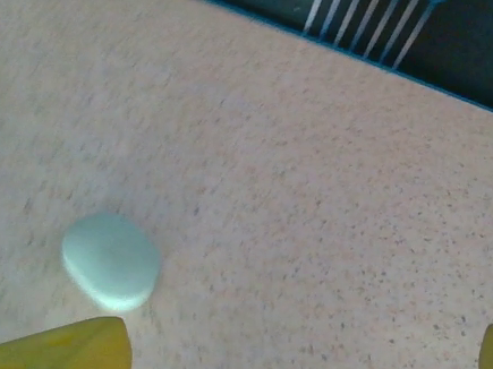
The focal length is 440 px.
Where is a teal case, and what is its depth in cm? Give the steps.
Position in the image: (109, 262)
Edge pixels: (74, 223), (148, 297)
Apparent span = √((148 − 74)² + (297 − 223)²) = 105 px
Real span ≈ 6.0 cm
Depth = focal length × real span ÷ apparent span = 440 × 6.0 ÷ 105 = 25.1 cm
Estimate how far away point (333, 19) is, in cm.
48.3
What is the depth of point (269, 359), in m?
0.265
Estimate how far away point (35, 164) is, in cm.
29.2
